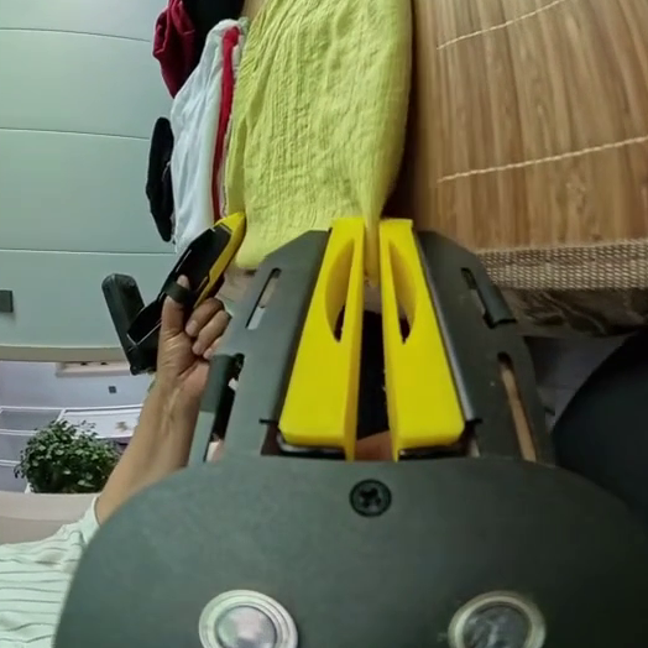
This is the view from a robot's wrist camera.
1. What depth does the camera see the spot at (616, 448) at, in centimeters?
12.8 cm or so.
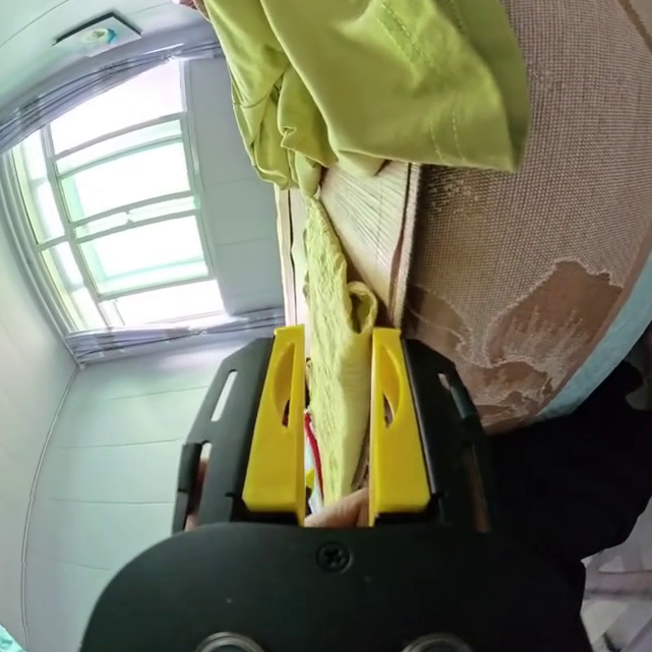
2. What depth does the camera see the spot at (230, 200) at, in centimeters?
285.2 cm or so.
